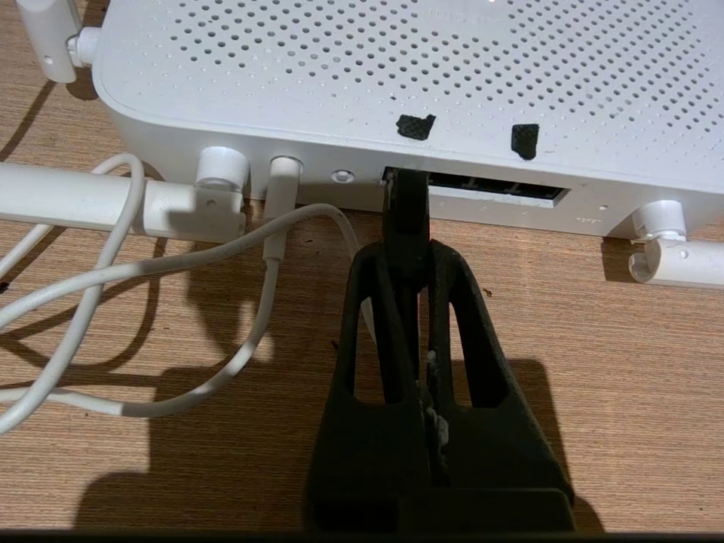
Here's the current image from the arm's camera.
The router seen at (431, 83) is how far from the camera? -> around 133 mm
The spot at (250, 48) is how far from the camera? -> around 131 mm
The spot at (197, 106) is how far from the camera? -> around 123 mm
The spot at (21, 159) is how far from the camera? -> around 153 mm
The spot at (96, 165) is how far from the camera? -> around 155 mm
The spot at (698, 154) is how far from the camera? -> around 138 mm
